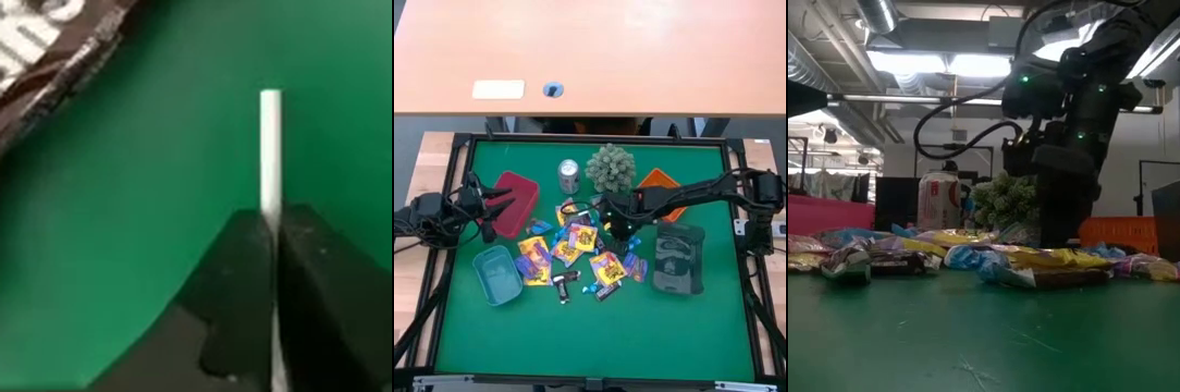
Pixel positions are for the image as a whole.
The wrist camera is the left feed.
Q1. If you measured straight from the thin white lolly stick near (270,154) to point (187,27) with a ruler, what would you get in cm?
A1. I get 2.4 cm.

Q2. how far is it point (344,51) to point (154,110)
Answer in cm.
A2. Looks like 3.1 cm.

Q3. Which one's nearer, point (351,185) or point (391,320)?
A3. Point (391,320) sits closer.

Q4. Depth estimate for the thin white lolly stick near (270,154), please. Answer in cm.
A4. The camera is 11.0 cm from the thin white lolly stick near (270,154).

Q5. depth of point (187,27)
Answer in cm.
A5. 11.1 cm from the camera.

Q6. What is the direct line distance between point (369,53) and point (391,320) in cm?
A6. That's roughly 4.9 cm.

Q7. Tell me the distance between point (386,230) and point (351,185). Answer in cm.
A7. approx 0.9 cm

